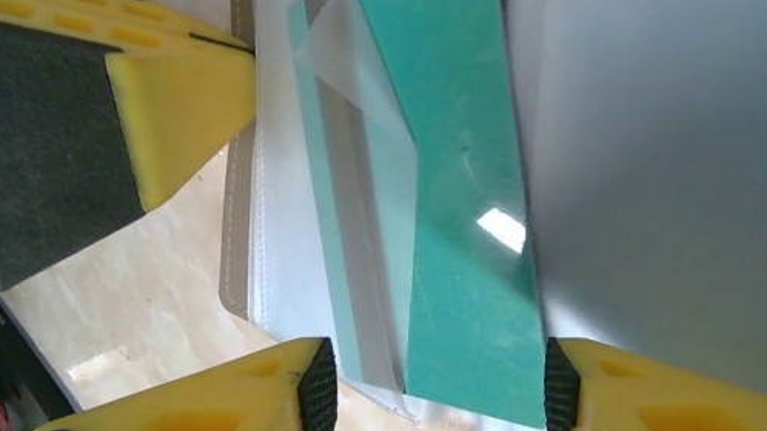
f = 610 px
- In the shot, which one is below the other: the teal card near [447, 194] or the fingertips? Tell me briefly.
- In the shot, the fingertips are below the teal card near [447, 194].
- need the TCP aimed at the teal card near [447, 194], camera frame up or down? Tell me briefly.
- In the picture, up.
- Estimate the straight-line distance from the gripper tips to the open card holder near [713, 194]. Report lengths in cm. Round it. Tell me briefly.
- About 5 cm.
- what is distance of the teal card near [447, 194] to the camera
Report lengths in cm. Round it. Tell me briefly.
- About 11 cm.
